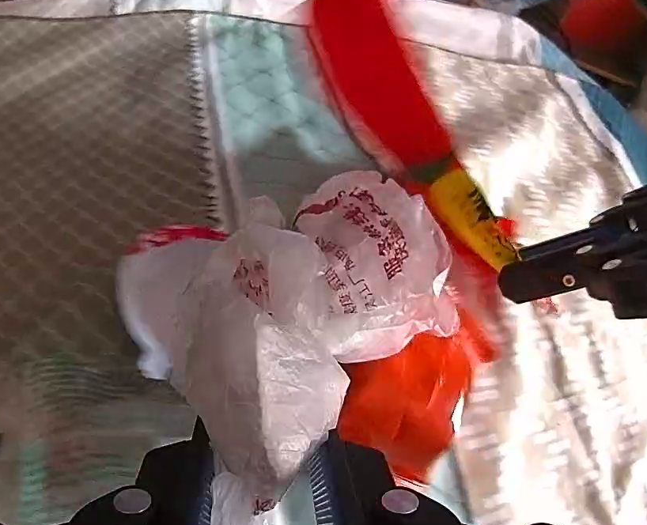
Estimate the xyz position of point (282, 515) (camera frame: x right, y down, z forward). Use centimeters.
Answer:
(-1.3, 9.0, 15.6)

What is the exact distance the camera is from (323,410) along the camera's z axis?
97 millimetres

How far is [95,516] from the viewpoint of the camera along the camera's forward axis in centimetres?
6.3

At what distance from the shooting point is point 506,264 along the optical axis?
0.205 metres

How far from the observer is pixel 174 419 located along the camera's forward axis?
0.444 feet

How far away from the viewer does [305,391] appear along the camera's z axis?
9.6cm

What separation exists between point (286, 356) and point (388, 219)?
0.055 metres

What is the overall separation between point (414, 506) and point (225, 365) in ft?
0.148

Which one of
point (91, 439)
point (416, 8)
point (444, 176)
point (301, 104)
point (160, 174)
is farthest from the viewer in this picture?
point (416, 8)

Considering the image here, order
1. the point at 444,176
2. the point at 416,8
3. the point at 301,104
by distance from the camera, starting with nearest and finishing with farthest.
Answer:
the point at 444,176 → the point at 301,104 → the point at 416,8

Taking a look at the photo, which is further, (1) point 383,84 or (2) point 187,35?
(2) point 187,35

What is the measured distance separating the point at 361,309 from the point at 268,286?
0.026 meters

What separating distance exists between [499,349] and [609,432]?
0.086m

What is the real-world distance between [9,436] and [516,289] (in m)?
0.213

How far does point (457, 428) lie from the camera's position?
0.199 metres

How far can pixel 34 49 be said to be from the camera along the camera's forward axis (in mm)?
271

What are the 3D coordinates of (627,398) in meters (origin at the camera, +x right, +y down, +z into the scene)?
(0.187, 0.077, 0.244)

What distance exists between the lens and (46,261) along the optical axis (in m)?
0.191

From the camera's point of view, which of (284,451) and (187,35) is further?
(187,35)

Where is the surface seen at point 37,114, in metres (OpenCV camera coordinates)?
(-0.167, -0.092, 0.244)

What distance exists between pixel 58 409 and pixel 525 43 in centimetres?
52.3

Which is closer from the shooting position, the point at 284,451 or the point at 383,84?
the point at 284,451

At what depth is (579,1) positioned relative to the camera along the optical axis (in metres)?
0.574
